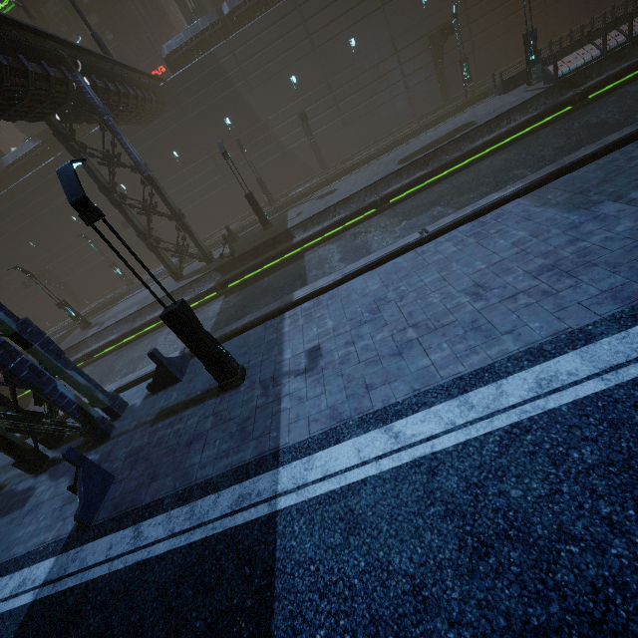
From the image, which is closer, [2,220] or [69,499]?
[69,499]

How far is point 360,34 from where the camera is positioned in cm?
2584

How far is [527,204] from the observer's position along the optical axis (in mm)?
8320

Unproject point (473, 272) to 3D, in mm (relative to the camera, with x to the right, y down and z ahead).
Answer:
(3463, -1042, 7172)

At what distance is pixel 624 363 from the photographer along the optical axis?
4168mm

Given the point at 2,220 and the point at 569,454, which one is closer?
the point at 569,454

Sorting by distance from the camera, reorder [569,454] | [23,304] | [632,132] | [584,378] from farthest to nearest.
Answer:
[23,304], [632,132], [584,378], [569,454]

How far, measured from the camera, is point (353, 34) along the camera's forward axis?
25812mm

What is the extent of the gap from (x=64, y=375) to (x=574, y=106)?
2297cm

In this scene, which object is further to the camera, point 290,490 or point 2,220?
point 2,220

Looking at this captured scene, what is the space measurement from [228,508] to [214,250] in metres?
21.5

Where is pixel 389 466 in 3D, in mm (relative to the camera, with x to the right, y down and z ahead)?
(1008, 2108, 4574)

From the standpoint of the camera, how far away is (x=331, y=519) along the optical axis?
436cm

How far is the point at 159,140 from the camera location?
28.3m

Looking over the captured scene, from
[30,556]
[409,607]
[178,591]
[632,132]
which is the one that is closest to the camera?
[409,607]

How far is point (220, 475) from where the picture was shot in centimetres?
596

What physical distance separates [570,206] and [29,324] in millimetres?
13688

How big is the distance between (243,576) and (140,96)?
2801 cm

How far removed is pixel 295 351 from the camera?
26.4ft

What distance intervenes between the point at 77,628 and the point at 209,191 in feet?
104

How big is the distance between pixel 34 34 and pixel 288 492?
802 inches

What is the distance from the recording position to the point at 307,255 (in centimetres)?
1672

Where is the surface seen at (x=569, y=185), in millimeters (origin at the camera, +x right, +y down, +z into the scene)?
(6361, -3377, 8094)
